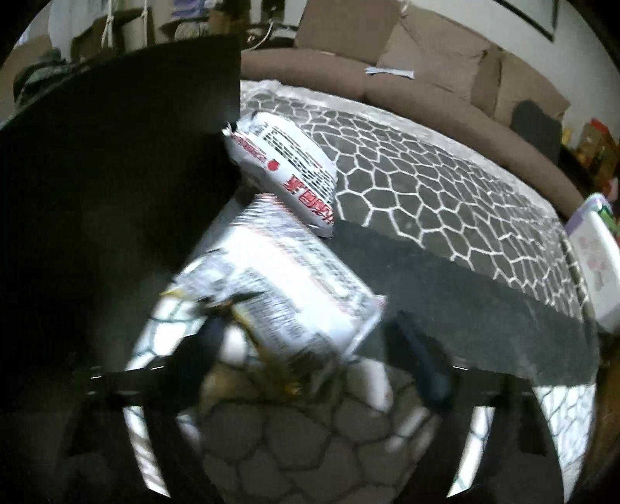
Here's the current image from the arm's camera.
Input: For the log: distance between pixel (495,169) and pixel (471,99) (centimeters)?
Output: Just about 100.0 centimeters.
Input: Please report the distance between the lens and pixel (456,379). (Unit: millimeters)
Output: It's roughly 58 millimeters from the lens.
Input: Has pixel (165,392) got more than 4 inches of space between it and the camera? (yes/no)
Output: no
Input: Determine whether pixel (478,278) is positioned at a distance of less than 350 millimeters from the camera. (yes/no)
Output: yes
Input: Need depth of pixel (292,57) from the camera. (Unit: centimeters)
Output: Pixel (292,57) sits about 76.7 centimeters away.
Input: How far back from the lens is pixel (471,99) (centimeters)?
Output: The depth is 86.2 centimeters.
